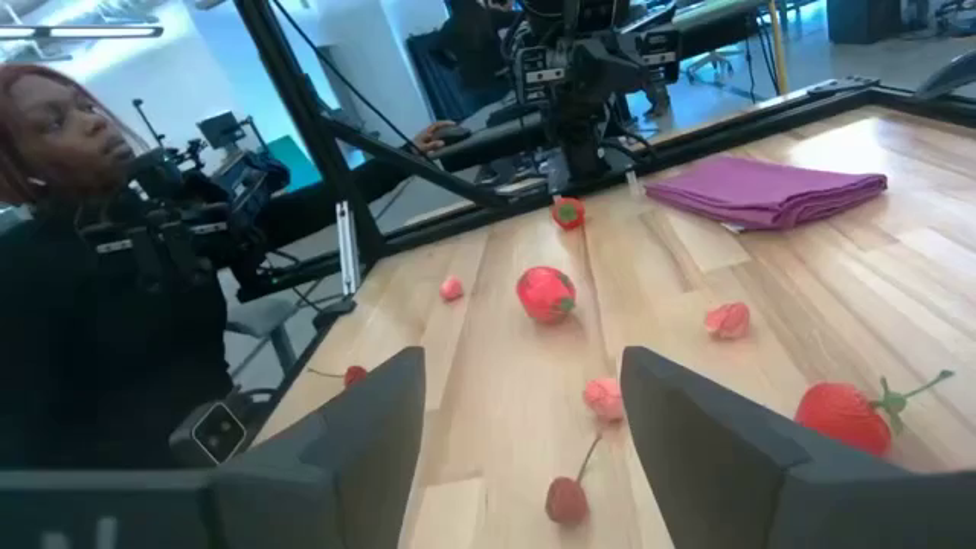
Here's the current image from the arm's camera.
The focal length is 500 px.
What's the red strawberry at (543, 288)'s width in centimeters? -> 4.5
